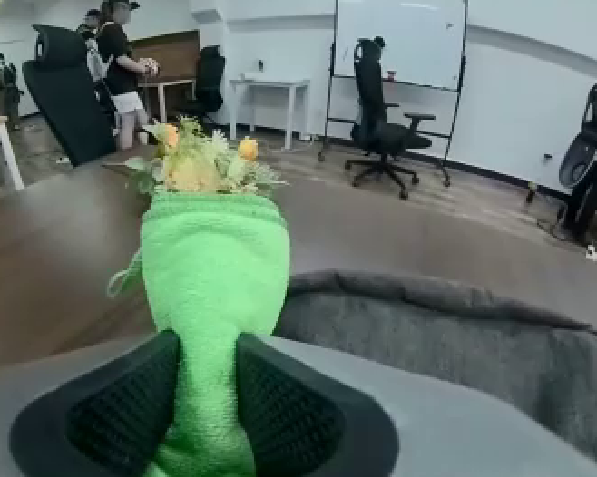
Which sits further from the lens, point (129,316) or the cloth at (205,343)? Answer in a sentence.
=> Out of the cloth at (205,343) and point (129,316), the one further from the camera is point (129,316).
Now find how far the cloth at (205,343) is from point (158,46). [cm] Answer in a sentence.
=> Measured in 3D, the distance from point (158,46) to the cloth at (205,343) is 455.3 cm.
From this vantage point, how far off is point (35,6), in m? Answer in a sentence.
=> Point (35,6) appears at a camera distance of 2.792 m.
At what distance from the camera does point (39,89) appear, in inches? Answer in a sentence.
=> From the viewpoint of this photo, point (39,89) is 20.4 in away.
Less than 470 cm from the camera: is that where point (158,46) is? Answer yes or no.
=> Yes
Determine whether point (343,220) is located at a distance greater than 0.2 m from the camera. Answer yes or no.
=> Yes
